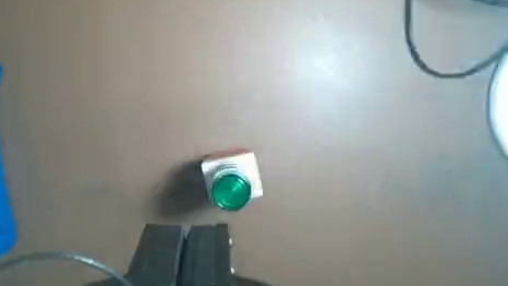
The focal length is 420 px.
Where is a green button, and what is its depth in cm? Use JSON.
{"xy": [230, 191], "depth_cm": 25.3}
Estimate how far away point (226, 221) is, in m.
0.34
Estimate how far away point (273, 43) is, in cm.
32.4
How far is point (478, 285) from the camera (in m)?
0.34
